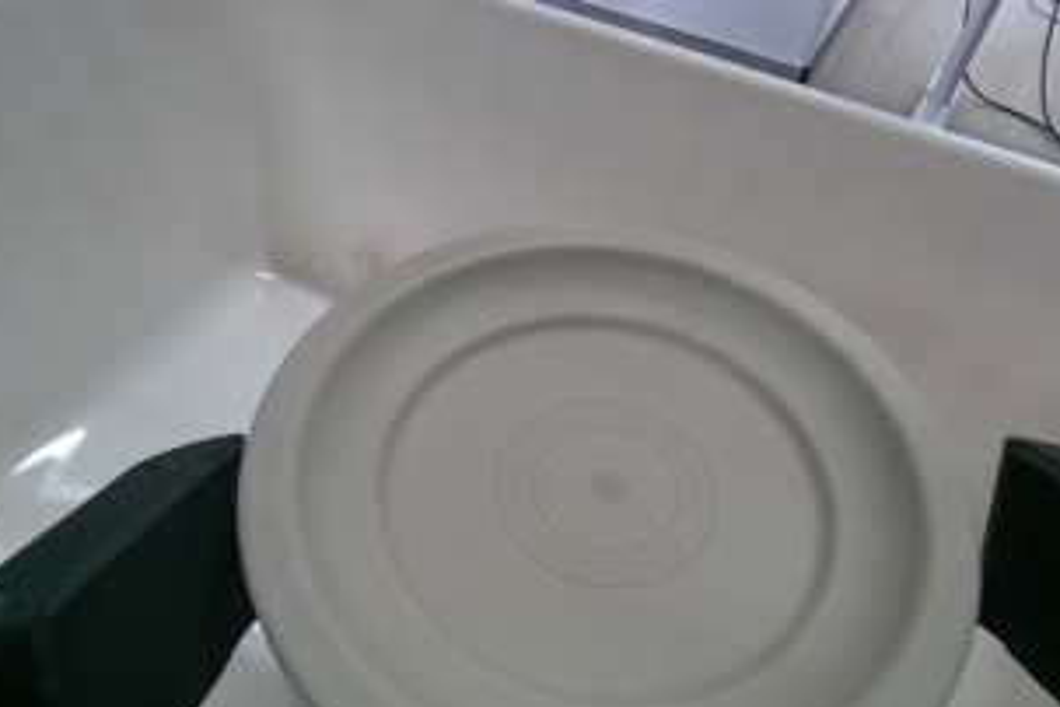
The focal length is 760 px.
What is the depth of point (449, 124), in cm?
17.5
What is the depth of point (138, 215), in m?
0.180
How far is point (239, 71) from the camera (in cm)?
18.7
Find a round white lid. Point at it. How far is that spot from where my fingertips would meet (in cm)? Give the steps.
Where the fingertips would meet: pixel (608, 463), depth ≈ 11.2 cm
Round white lid: pixel (606, 533), depth ≈ 8.3 cm
Forward = object depth - fingertip depth = 8.3 - 11.2 = -2.9 cm
Right of the fingertips ≈ -0.2 cm
Down from the fingertips ≈ 0.6 cm
Total distance = sqrt(forward^2 + right^2 + down^2) = sqrt((-2.9)^2 + (-0.2)^2 + 0.6^2) = 3.0 cm
